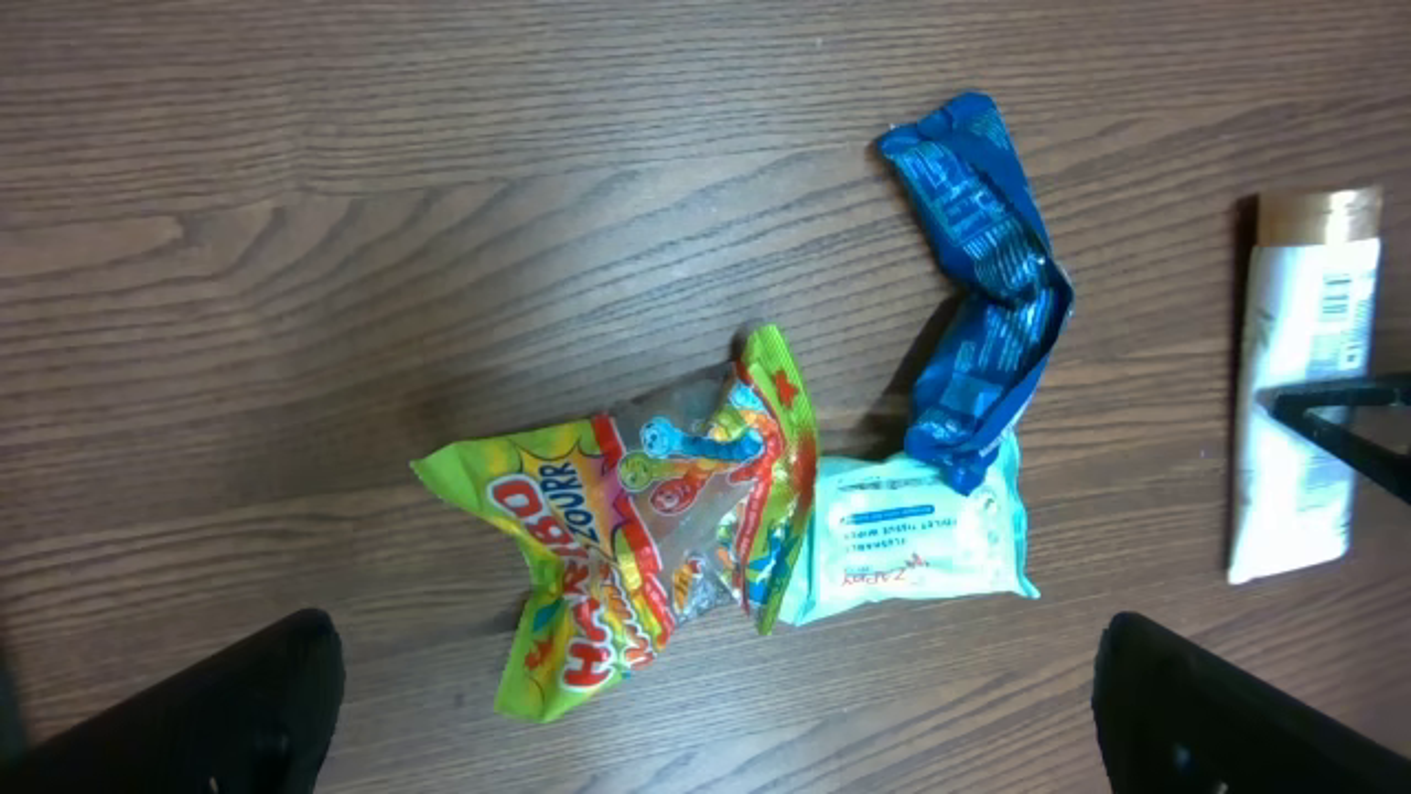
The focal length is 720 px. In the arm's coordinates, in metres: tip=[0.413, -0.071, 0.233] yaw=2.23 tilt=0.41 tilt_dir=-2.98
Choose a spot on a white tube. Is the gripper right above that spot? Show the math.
White tube: pixel (1319, 245)
Where the gripper would land: (607, 431)
Offset right in the picture ≈ 0.346 m
Offset up in the picture ≈ 0.085 m
Picture right, in the arm's axes = (cos(yaw), sin(yaw)) = (cos(2.23), sin(2.23)) = (-0.612, 0.790)
Picture up, in the arm's axes = (-sin(yaw), cos(yaw)) = (-0.790, -0.612)
Move = offset right × picture right + offset up × picture up = 0.346 × (-0.612, 0.790) + 0.085 × (-0.790, -0.612) = (-0.279, 0.221) m
Target = tip + move = (0.413, -0.071) + (-0.279, 0.221) = (0.134, 0.150) m
Distance to move = √((-0.279)² + 0.221²) = 0.356 m
Lined up (within 0.02 m)? 0.356 ≥ 0.02, so no
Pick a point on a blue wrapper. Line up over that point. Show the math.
Blue wrapper: pixel (953, 155)
Where the gripper would land: (607, 431)
Offset right in the picture ≈ 0.153 m
Offset up in the picture ≈ 0.119 m
Picture right, in the arm's axes = (cos(yaw), sin(yaw)) = (cos(2.23), sin(2.23)) = (-0.612, 0.790)
Picture up, in the arm's axes = (-sin(yaw), cos(yaw)) = (-0.790, -0.612)
Move = offset right × picture right + offset up × picture up = 0.153 × (-0.612, 0.790) + 0.119 × (-0.790, -0.612) = (-0.188, 0.048) m
Target = tip + move = (0.413, -0.071) + (-0.188, 0.048) = (0.225, -0.023) m
Distance to move = √((-0.188)² + 0.048²) = 0.194 m
Already lined up (within 0.02 m)? 0.194 ≥ 0.02, so no
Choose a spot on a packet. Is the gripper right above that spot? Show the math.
Packet: pixel (909, 541)
Where the gripper would land: (607, 431)
Offset right in the picture ≈ 0.140 m
Offset up in the picture ≈ -0.055 m
Picture right, in the arm's axes = (cos(yaw), sin(yaw)) = (cos(2.23), sin(2.23)) = (-0.612, 0.790)
Picture up, in the arm's axes = (-sin(yaw), cos(yaw)) = (-0.790, -0.612)
Move = offset right × picture right + offset up × picture up = 0.140 × (-0.612, 0.790) + (-0.055) × (-0.790, -0.612) = (-0.042, 0.144) m
Target = tip + move = (0.413, -0.071) + (-0.042, 0.144) = (0.371, 0.073) m
Distance to move = √((-0.042)² + 0.144²) = 0.150 m
Lined up (within 0.02 m)? 0.150 ≥ 0.02, so no
